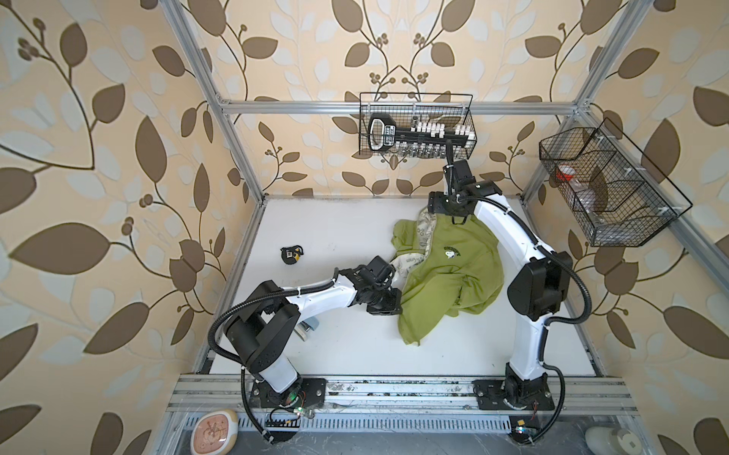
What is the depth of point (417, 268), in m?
0.952
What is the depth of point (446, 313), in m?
0.873
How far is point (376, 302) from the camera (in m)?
0.743
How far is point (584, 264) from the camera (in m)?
0.940
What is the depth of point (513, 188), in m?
1.230
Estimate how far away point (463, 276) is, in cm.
91.1
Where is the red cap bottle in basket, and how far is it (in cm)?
(566, 173), 82.2 cm
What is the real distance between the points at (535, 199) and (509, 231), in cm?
77.1
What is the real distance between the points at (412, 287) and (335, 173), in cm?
57.5
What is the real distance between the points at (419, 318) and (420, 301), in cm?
5.2
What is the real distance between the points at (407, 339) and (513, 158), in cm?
81.7
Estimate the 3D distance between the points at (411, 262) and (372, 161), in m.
0.437
